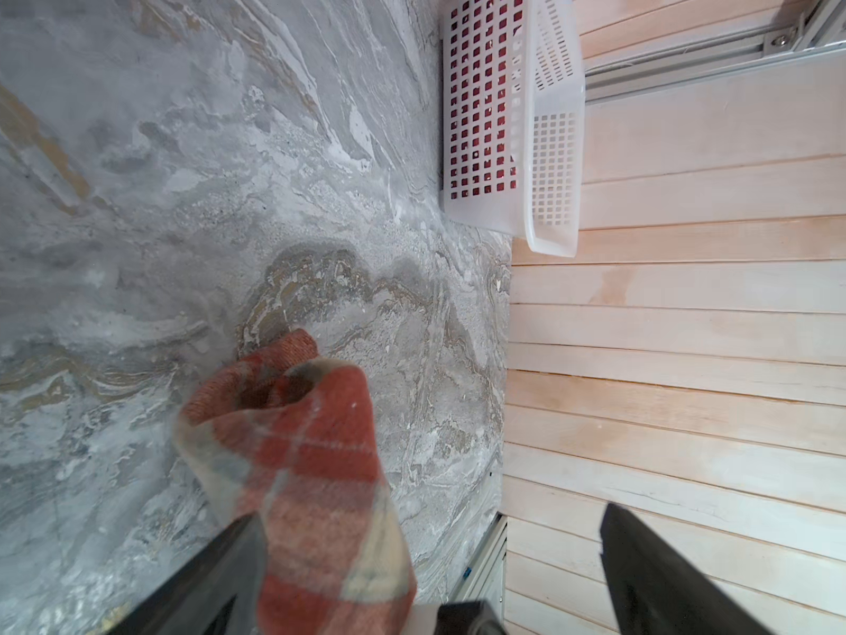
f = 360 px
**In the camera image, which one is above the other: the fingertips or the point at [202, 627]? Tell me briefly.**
The fingertips appear above the point at [202, 627] in the camera image.

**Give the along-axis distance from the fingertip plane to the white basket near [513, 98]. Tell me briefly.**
Estimated 11.1 in.

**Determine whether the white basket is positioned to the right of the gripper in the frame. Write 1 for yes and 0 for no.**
1

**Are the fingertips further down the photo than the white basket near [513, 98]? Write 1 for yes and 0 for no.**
1.

